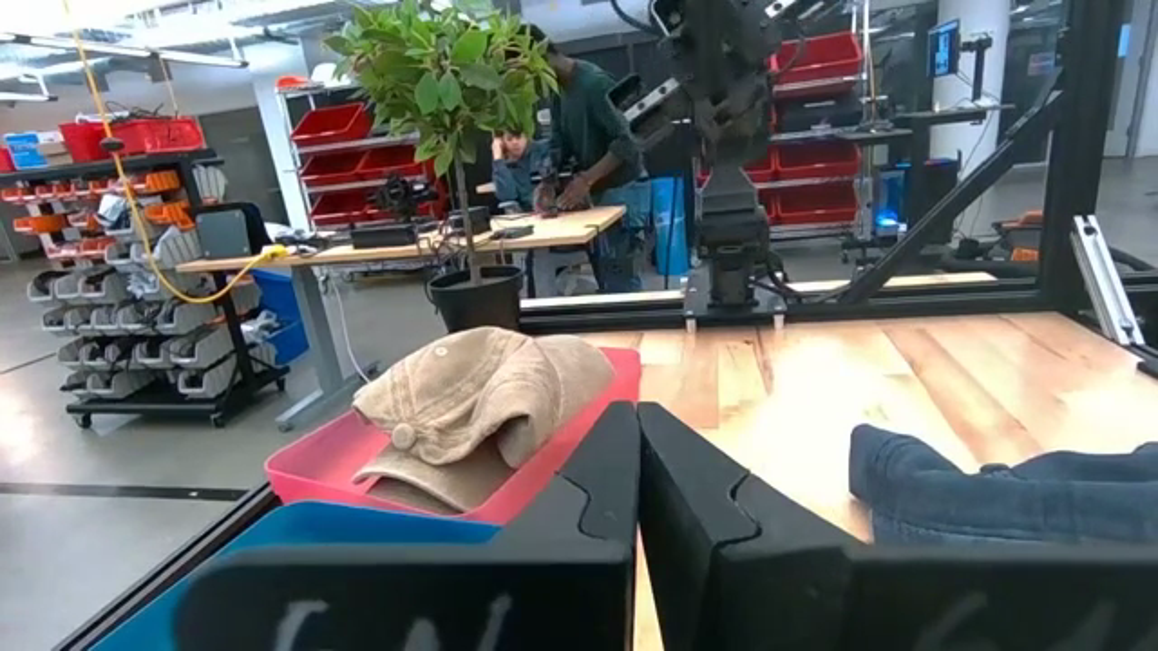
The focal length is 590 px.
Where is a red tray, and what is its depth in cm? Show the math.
Location: (825, 160)
Edge pixels: (775, 162), (859, 157)
Apparent size = √((859 - 775)² + (162 - 157)²) = 84 px
True size ≈ 51.2 cm
Distance from the camera = focal length · true size / apparent size = 590 · 51.2 / 84 = 359.6 cm
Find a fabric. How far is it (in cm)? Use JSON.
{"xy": [1068, 498], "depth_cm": 27.8}
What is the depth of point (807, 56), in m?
3.589
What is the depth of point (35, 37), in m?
3.905
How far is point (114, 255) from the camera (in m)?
2.562
